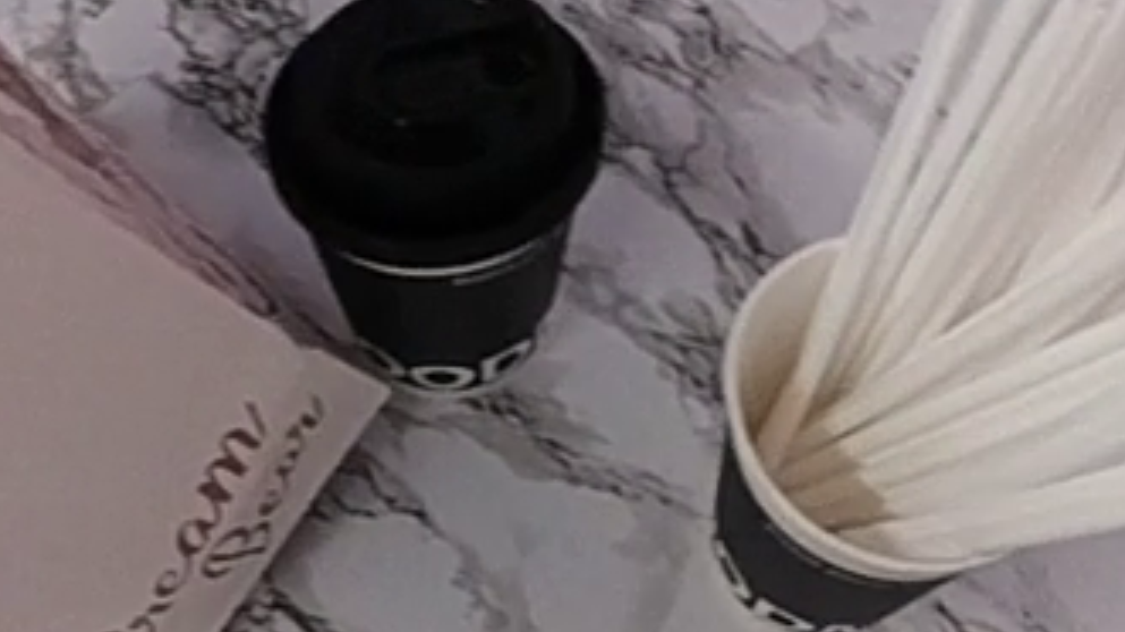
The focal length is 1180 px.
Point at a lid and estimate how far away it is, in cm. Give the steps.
Pixel: (436, 124)
Edge pixels: (263, 122), (603, 122)
Size in the image = 603 − 263 = 340 px
Real size ≈ 8.7 cm
Distance from the camera = focal length × real size ÷ size in the image = 1180 × 8.7 ÷ 340 = 30.2 cm
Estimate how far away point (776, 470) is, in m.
0.31
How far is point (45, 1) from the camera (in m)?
0.45
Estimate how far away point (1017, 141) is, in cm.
22.6
